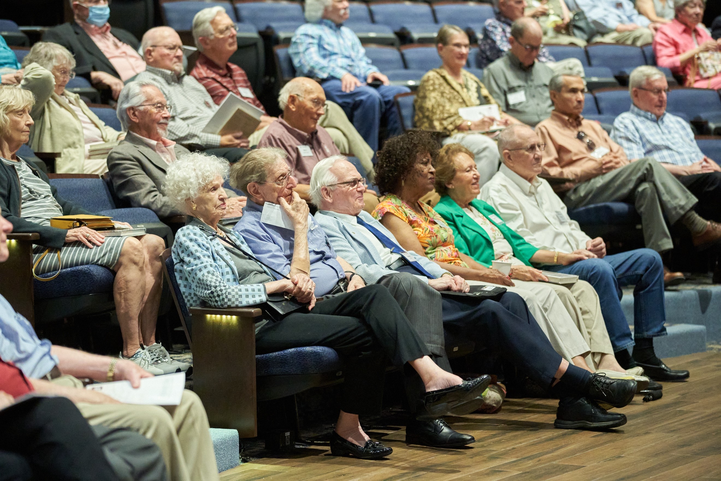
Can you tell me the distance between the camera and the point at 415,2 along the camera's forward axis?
1364cm

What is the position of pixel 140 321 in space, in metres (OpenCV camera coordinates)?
(-0.72, 0.27, 5.37)

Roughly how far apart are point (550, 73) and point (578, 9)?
13.1ft

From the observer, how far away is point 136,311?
17.2 feet

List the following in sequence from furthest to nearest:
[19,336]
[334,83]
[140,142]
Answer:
[334,83] > [140,142] > [19,336]

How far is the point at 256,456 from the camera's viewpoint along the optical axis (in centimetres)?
501

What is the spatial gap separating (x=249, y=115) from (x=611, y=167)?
218cm

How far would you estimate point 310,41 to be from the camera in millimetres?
9695

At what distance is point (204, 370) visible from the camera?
190 inches

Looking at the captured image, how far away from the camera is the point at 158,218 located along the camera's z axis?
6152mm

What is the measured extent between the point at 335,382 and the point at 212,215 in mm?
641

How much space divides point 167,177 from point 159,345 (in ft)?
1.92

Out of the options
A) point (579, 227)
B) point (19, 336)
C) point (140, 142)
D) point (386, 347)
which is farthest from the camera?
point (579, 227)

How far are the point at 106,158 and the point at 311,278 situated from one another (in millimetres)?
1899

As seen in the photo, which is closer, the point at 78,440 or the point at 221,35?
the point at 78,440

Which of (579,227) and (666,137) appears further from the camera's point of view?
(666,137)

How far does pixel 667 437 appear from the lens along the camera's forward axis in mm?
5187

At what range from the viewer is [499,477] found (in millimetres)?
4398

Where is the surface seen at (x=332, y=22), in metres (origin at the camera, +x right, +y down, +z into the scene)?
(-0.17, -1.35, 10.13)

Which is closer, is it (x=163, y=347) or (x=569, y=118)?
(x=163, y=347)

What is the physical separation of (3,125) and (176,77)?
113 inches

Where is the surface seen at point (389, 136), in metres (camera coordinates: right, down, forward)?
(0.17, -0.62, 9.79)

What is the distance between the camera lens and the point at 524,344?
541 centimetres
